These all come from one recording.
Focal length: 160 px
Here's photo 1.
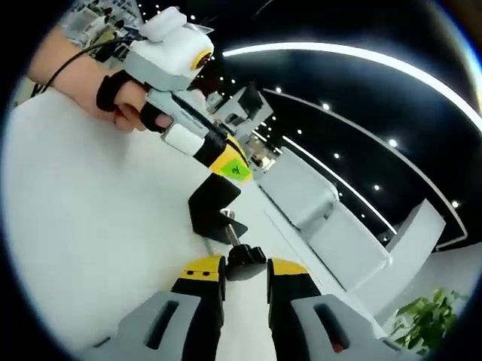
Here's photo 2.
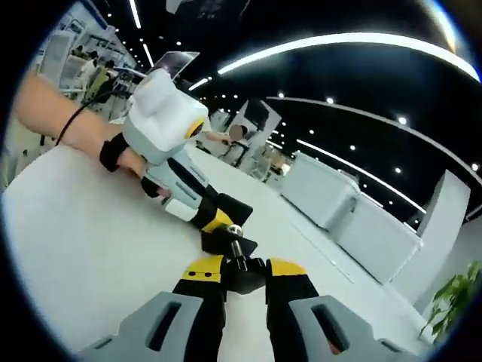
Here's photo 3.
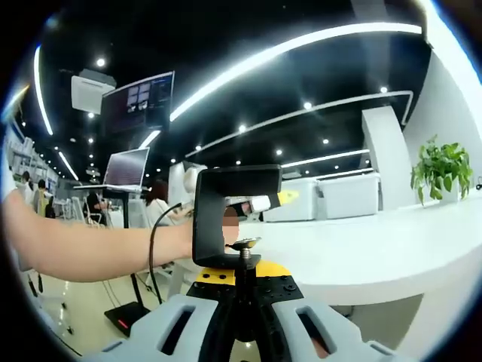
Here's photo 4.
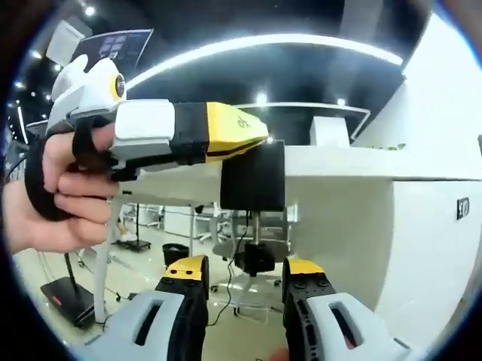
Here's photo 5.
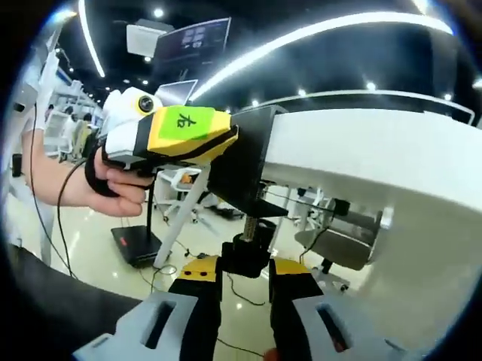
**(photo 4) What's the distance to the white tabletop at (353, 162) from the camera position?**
10.5 centimetres.

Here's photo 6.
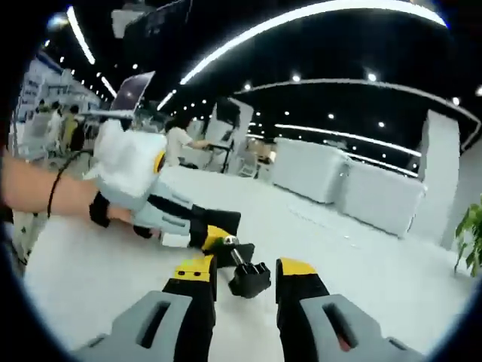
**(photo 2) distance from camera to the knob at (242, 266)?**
10.5 centimetres.

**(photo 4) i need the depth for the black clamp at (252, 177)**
11.5 centimetres.

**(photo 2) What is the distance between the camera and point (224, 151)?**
226.4 centimetres.

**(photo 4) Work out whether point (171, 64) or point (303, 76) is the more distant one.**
Point (303, 76).

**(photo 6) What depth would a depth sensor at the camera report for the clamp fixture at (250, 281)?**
10.4 centimetres.

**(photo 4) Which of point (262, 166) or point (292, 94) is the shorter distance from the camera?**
Point (262, 166).

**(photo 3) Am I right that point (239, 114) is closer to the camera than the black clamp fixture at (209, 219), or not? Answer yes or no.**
No.

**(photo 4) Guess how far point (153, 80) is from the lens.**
232.6 centimetres.

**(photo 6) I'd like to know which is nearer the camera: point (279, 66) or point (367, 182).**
Point (367, 182).

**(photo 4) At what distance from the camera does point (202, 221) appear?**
315.4 centimetres.

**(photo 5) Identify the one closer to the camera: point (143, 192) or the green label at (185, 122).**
The green label at (185, 122).

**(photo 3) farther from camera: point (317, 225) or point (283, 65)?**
Point (283, 65).

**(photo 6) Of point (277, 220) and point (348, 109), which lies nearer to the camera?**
Point (277, 220).

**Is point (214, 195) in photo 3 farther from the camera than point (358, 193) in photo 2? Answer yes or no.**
No.

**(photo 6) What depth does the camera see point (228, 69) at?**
326.8 centimetres.

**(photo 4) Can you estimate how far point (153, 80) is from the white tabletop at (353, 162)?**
363.6 centimetres.

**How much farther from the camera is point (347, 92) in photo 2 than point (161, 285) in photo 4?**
224.7 centimetres.

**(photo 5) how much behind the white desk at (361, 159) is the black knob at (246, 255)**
6.1 centimetres.

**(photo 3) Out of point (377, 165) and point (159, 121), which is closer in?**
Point (159, 121).

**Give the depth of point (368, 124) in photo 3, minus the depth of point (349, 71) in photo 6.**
34.7 centimetres.

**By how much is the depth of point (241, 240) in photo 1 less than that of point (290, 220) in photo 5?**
272.4 centimetres.

